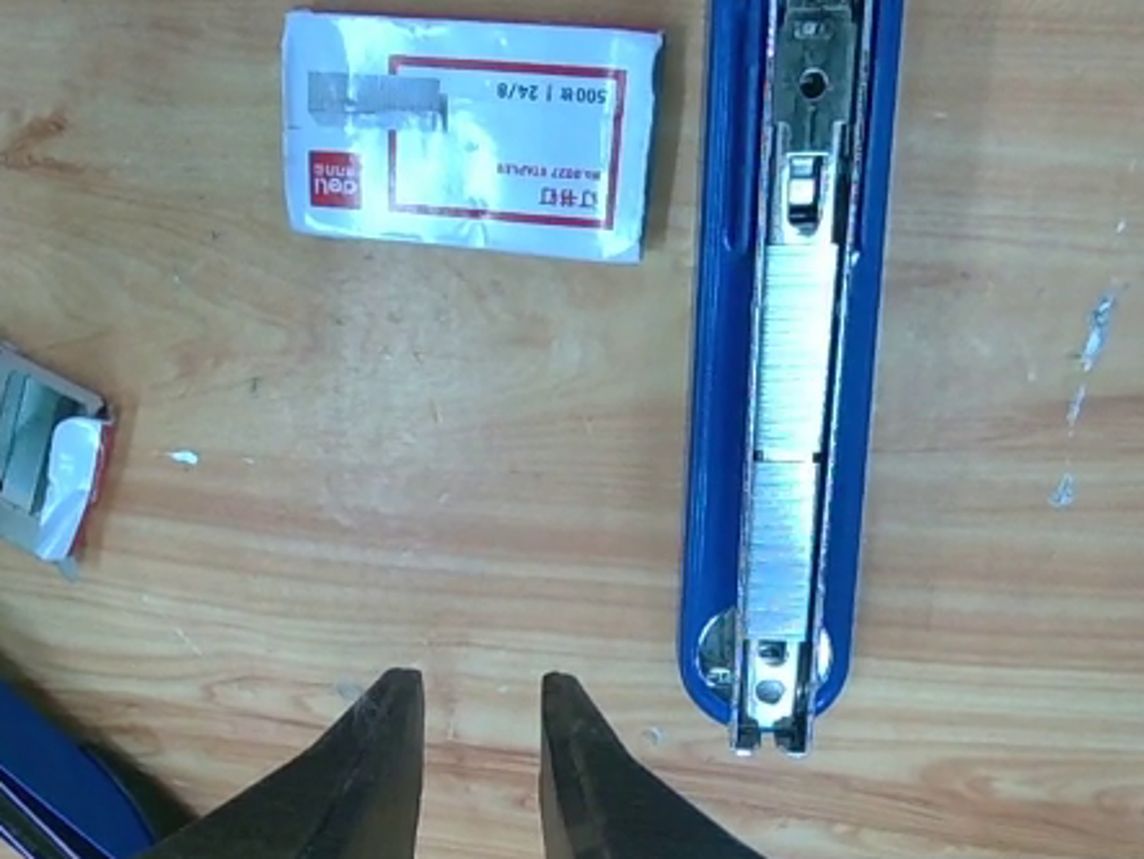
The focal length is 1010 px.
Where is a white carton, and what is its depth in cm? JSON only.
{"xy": [472, 133], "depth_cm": 18.2}
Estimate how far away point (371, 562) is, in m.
0.235
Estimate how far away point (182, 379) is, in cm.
22.5
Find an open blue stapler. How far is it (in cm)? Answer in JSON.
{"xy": [790, 345], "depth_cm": 17.2}
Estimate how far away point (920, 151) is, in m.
0.182
